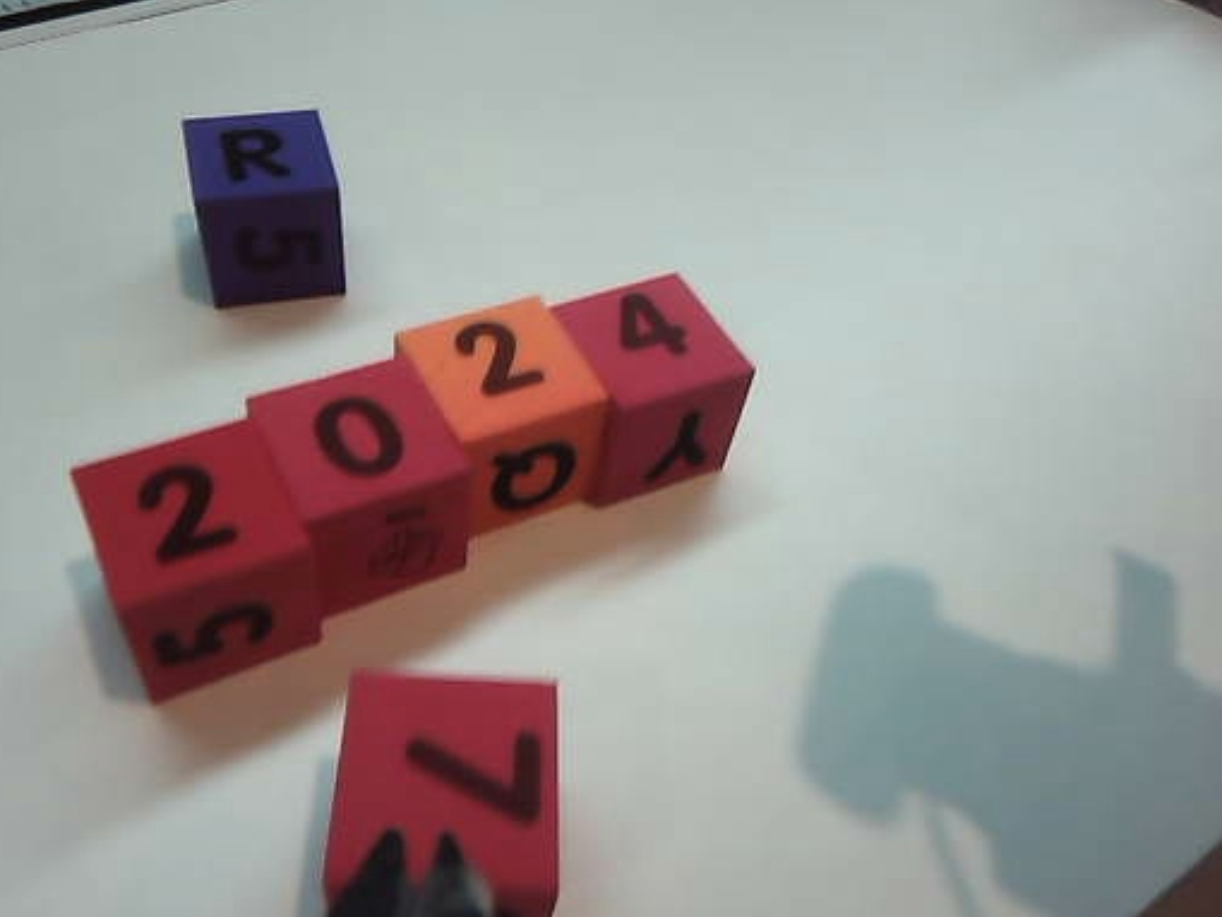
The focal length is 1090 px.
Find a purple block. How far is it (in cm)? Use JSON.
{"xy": [265, 205], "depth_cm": 38.5}
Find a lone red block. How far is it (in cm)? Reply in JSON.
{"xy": [447, 800], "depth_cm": 24.3}
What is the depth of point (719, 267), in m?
0.45
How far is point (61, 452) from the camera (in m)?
0.36
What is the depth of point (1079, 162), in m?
0.53
